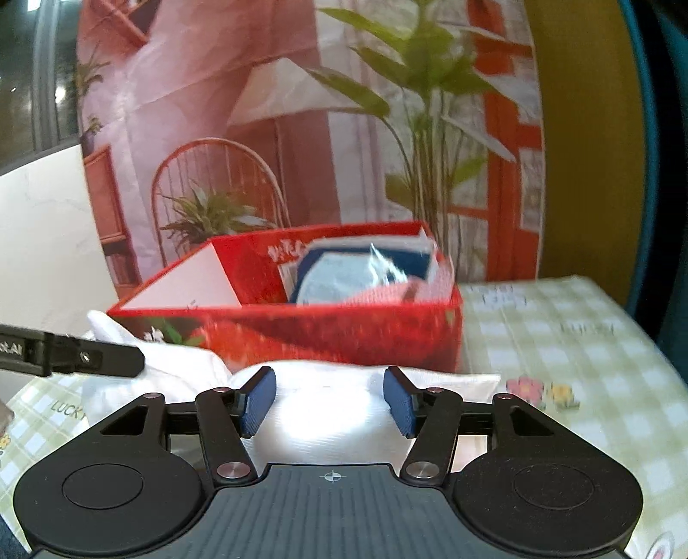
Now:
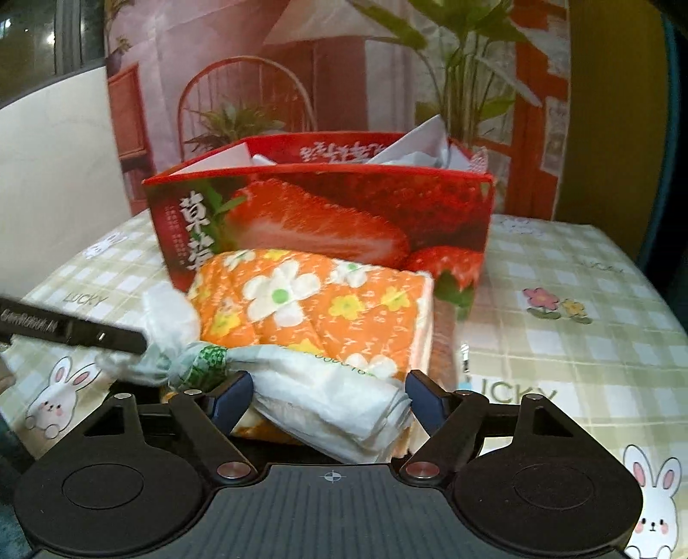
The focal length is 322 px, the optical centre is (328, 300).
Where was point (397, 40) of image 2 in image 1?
[360, 109]
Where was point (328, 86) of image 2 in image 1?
[295, 166]
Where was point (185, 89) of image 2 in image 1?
[156, 173]
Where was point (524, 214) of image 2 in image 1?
[506, 277]
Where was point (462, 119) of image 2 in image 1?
[435, 189]
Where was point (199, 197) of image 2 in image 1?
[160, 333]
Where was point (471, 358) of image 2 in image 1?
hidden
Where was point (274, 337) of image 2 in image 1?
hidden
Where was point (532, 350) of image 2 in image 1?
hidden
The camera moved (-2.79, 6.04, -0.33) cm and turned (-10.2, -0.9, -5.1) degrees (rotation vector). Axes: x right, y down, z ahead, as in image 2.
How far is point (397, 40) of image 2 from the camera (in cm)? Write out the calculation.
In image 1: (360, 109)
Lens distortion: too large to triangulate
Depth by eye ≈ 43.5 cm
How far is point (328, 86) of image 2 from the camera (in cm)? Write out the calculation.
In image 1: (295, 166)
Lens distortion: too large to triangulate
Depth by eye ≈ 53.8 cm
